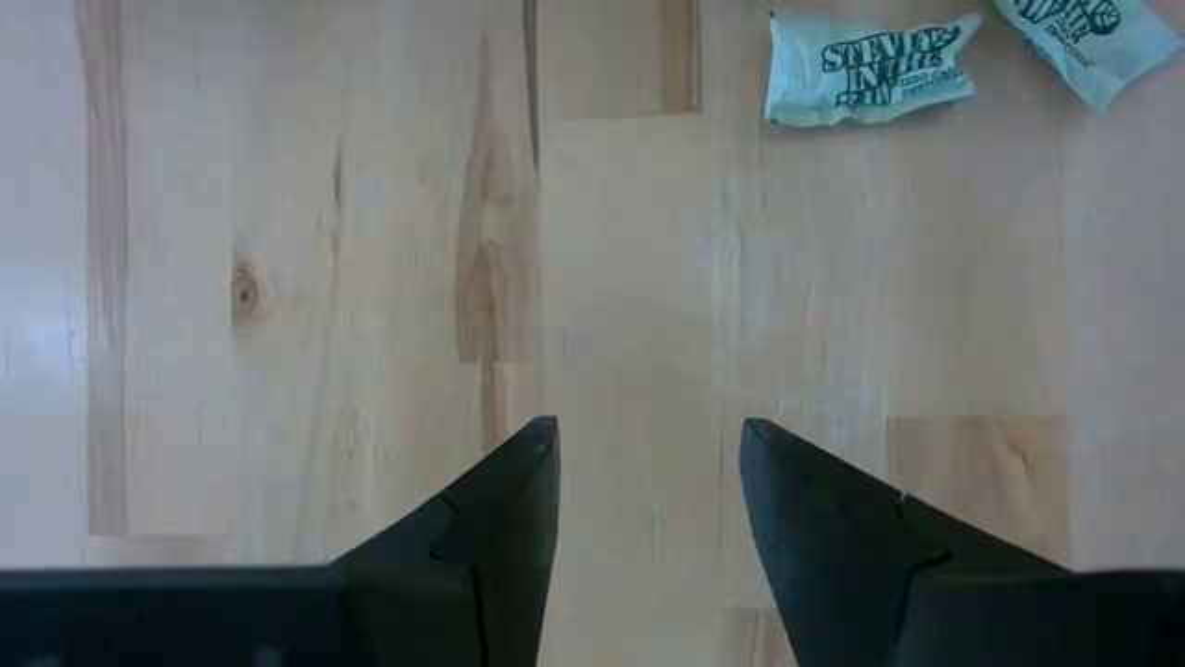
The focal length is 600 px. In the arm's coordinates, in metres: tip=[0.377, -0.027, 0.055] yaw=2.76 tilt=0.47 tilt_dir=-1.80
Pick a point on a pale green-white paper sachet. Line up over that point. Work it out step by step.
Pale green-white paper sachet: at (861, 73)
Where the gripper would land: (651, 433)
Offset right in the picture ~ 0.052 m
Offset up in the picture ~ 0.085 m
Picture right, in the arm's axes = (cos(yaw), sin(yaw)) = (cos(2.76), sin(2.76)) = (-0.928, 0.372)
Picture up, in the arm's axes = (-sin(yaw), cos(yaw)) = (-0.372, -0.928)
Move = offset right * picture right + offset up * picture up = 0.052 * (-0.928, 0.372) + 0.085 * (-0.372, -0.928) = (-0.080, -0.060) m
Goal = tip + move = (0.377, -0.027) + (-0.080, -0.060) = (0.297, -0.087) m
Distance to move = sqrt((-0.080)**2 + (-0.060)**2) = 0.100 m
Already lined up (within 0.02 m)? 0.100 >= 0.02, so no
